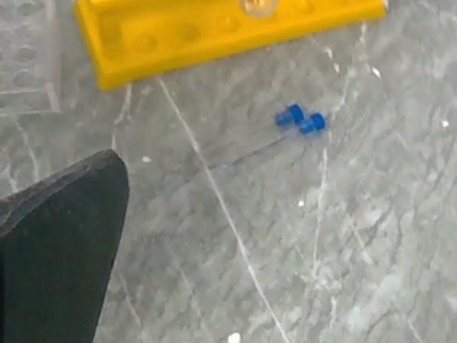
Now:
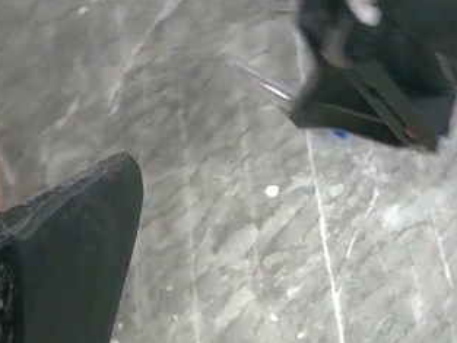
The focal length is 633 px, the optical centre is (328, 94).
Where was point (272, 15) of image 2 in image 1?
[186, 178]
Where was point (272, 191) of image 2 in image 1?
[234, 339]
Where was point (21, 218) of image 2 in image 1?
on the gripper
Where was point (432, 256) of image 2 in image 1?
[408, 340]
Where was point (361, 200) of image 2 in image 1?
[321, 314]
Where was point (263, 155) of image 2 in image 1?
[216, 308]
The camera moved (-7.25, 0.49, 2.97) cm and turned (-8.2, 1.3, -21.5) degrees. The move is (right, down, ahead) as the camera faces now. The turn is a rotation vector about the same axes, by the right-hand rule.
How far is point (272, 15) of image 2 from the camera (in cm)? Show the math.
Same point in image 1: (186, 178)
Lens distortion: small
Without the rotation = (186, 178) rotated by (8.2, -1.3, 21.5) degrees = (167, 29)
Shift in x = 167 − 272 = -105 px
Pixels from centre = 167 − 328 = -161 px
Depth = (focal length × move right − pixels from centre × move ahead) ÷ shift = (633 × (-7.25) − (-161) × 2.97) ÷ (-105) = (-4589.25 − (-478.17)) ÷ (-105) = -4111.08 ÷ (-105) = 39.2 cm
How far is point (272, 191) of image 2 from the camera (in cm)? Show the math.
Same point in image 1: (234, 339)
Lens distortion: small
Without the rotation = (234, 339) rotated by (8.2, -1.3, 21.5) degrees = (159, 191)
Shift in x = 159 − 272 = -113 px
Pixels from centre = 159 − 328 = -169 px
Depth = (focal length × move right − pixels from centre × move ahead) ÷ shift = (633 × (-7.25) − (-169) × 2.97) ÷ (-113) = (-4589.25 − (-501.93)) ÷ (-113) = -4087.32 ÷ (-113) = 36.2 cm
